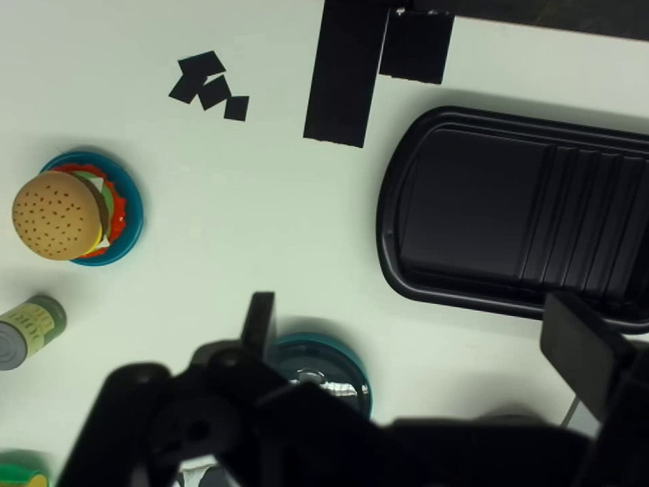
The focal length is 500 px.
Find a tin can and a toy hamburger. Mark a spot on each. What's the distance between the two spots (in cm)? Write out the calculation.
Tin can: at (15, 335), depth: about 39.7 cm
Toy hamburger: at (76, 207), depth: about 36.9 cm
Offset across the image: about 11.8 cm
Depth offset = 39.7 - 36.9 = 2.8 cm
Straight-line distance = sqrt(offset across the image^2 + depth offset^2) = sqrt(11.8^2 + 2.8^2) = 12.1 cm
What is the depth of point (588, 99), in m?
0.387
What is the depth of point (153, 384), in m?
0.105
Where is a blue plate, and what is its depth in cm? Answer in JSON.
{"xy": [73, 157], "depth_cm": 41.2}
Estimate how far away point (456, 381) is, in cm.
44.9
